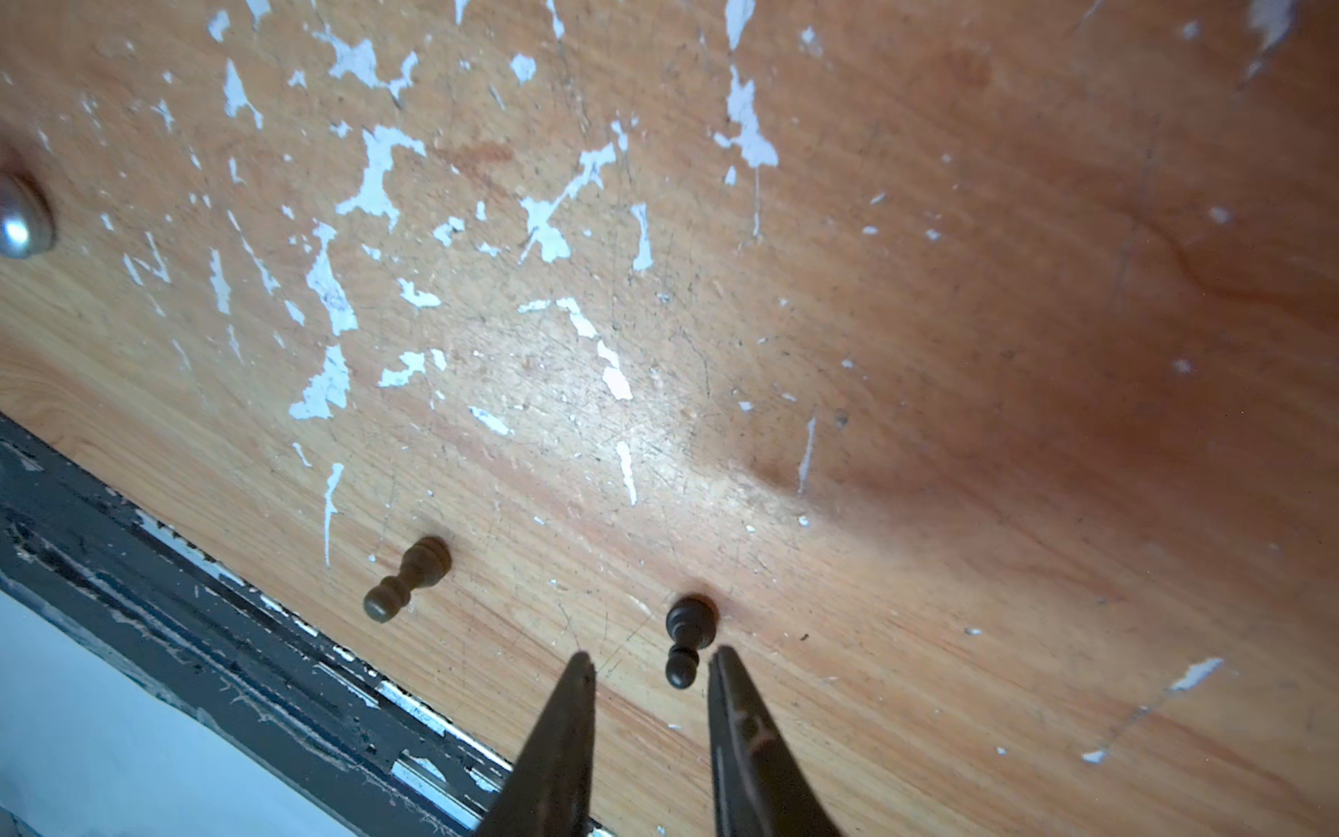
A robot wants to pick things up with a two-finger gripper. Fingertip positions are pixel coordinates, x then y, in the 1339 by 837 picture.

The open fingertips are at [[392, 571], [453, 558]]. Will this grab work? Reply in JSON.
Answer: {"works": true}

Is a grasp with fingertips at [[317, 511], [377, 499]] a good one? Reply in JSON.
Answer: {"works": false, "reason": "misses"}

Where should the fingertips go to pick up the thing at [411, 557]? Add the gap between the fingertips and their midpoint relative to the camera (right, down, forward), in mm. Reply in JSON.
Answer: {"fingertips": [[391, 572], [456, 561]], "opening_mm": 31, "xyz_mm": [-83, 53, 168]}

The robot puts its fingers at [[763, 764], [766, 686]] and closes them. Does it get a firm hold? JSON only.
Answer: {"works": false, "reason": "misses"}

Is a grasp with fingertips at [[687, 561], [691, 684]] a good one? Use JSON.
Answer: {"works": true}

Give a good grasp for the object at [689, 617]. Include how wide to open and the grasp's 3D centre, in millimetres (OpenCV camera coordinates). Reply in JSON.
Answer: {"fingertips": [[680, 547], [700, 697]], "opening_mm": 53, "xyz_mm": [11, 63, 146]}

